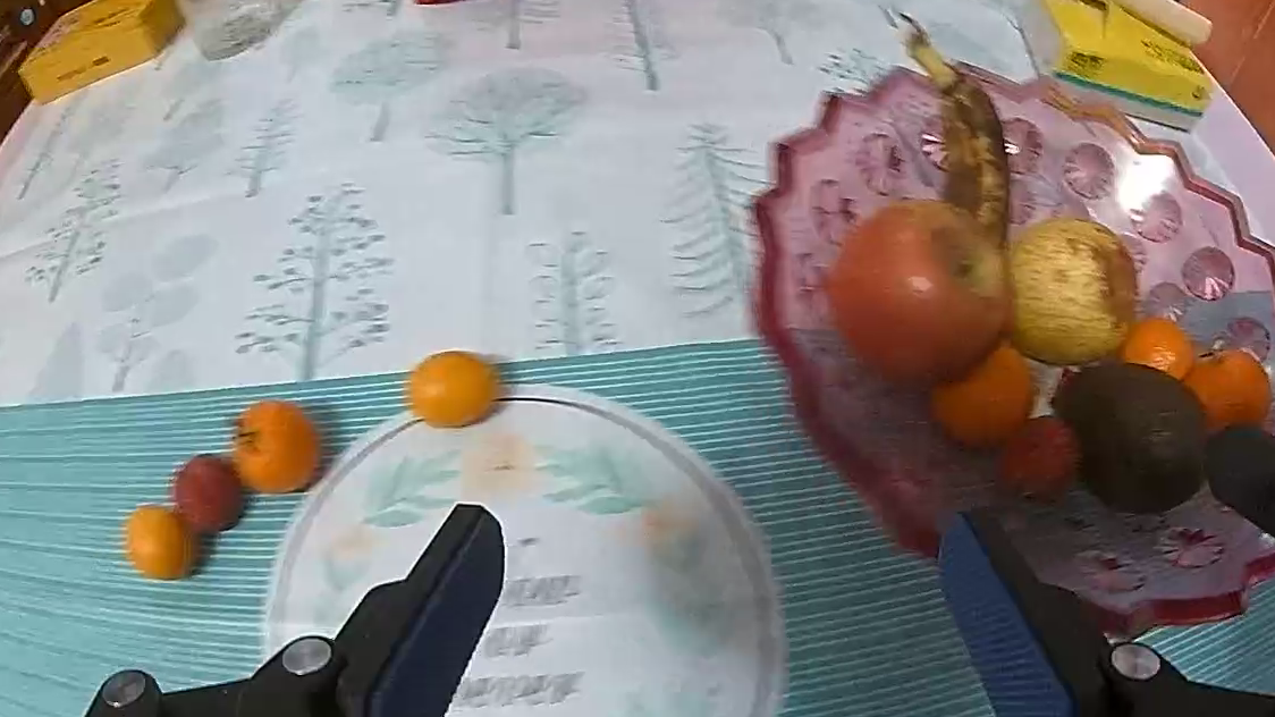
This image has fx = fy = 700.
If a crop box centered on the small dark red fruit at x=209, y=496 were slid until it was centered on the avocado, would it slide left or right?
right

In pixel coordinates, is x of the avocado minus x of the apple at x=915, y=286 negative or positive?
positive

Would the claim 'the small dark red fruit at x=209, y=496 sits to the left of the apple from the camera's view' be accurate?
yes

In a smallest-to-largest lineup, would putting the small dark red fruit at x=209, y=496 before the avocado be a mistake?
no

Could the robot's hand less easily wrap fully around the avocado than around the small dark red fruit at x=209, y=496?
yes

With a dark bar growing down from the image's top, would the apple stay uncovered longer than the small dark red fruit at x=209, y=496?
no

